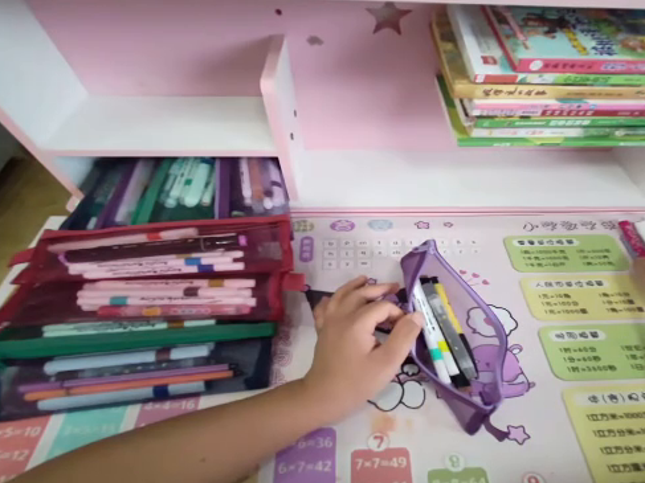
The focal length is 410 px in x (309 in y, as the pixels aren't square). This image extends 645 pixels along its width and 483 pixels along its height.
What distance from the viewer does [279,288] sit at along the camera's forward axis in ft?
1.235

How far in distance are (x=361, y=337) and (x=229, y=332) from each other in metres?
0.131

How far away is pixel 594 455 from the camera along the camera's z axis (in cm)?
30.0

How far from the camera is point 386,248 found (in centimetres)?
47.0

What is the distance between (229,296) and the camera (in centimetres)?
36.6

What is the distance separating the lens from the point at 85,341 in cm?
36.8

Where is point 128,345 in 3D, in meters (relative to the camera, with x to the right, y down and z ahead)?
(-0.162, 0.118, 0.374)

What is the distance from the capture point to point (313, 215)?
0.523 m

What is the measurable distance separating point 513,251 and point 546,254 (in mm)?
39

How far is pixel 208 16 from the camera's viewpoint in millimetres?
457

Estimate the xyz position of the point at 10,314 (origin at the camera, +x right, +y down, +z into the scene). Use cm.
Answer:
(-24.8, 8.0, 36.8)

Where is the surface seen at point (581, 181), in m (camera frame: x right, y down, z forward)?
(0.384, -0.118, 0.562)

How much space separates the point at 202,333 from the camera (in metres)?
0.376

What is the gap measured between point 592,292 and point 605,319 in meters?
0.041

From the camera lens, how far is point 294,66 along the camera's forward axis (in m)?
0.513

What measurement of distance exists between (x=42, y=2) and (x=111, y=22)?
0.062 meters

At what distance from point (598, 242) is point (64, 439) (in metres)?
0.587
